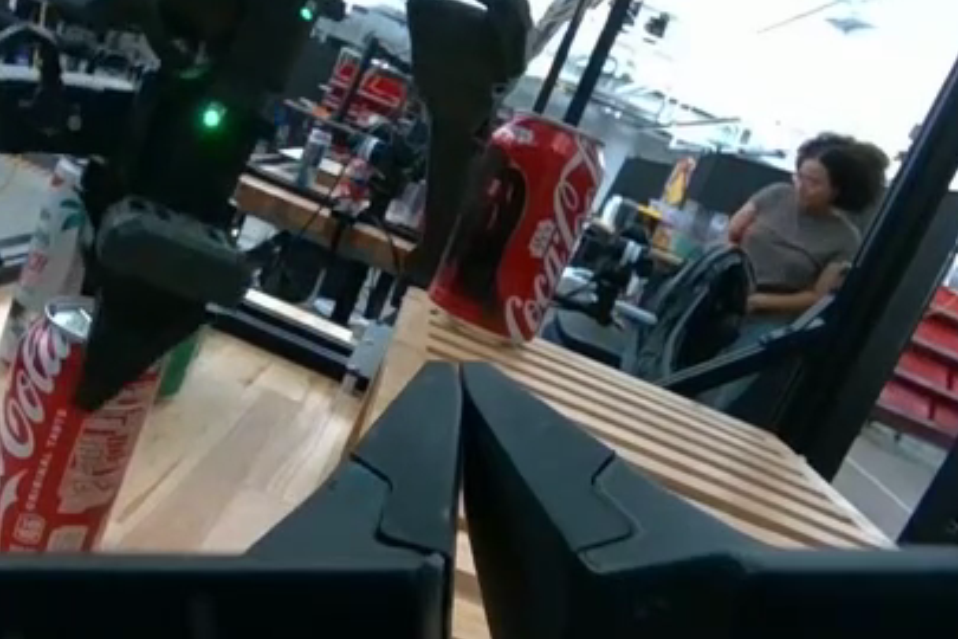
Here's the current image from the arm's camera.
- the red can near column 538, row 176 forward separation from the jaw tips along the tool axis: 348 mm
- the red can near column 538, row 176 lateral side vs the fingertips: right
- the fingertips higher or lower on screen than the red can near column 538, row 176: lower
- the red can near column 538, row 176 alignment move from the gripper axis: 74 mm to the right; 50 mm down
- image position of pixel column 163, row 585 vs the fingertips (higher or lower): lower
